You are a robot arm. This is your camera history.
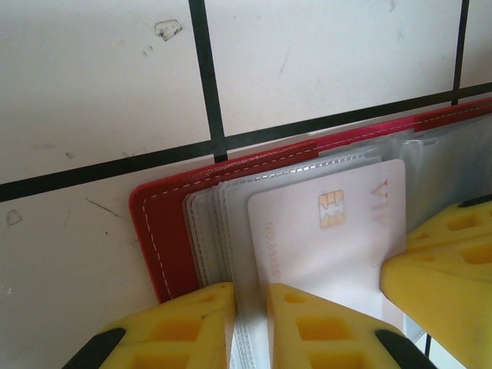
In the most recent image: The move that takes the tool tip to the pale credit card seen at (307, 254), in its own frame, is 1.8 centimetres to the right, 1.1 centimetres up and 0.7 centimetres forward.
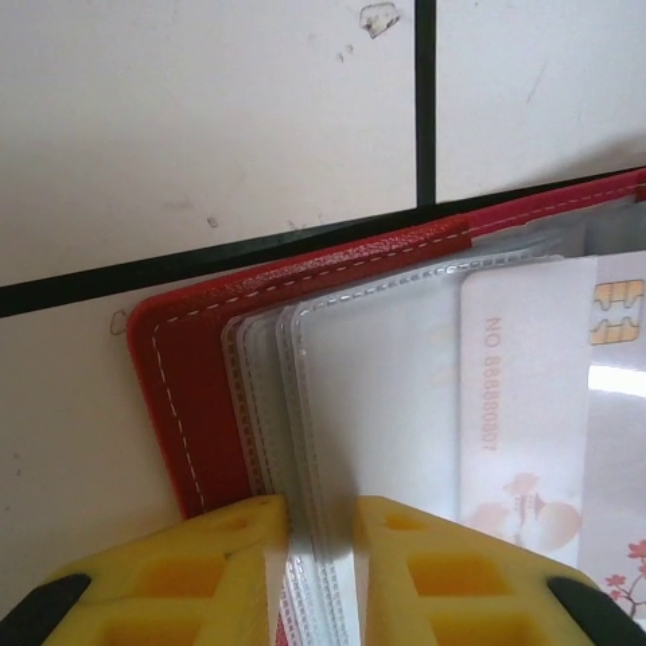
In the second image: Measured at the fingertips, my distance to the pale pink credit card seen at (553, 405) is 4.7 centimetres.
